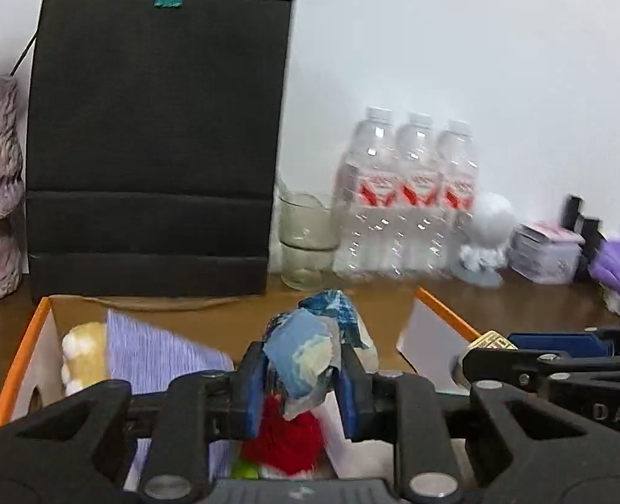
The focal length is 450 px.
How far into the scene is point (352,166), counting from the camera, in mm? 563 mm
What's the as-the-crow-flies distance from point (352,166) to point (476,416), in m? 0.496 m
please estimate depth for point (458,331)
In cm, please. 36.0 cm
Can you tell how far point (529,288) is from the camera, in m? 0.648 m
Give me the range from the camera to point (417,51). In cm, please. 56.3 cm
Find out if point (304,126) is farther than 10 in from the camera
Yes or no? Yes
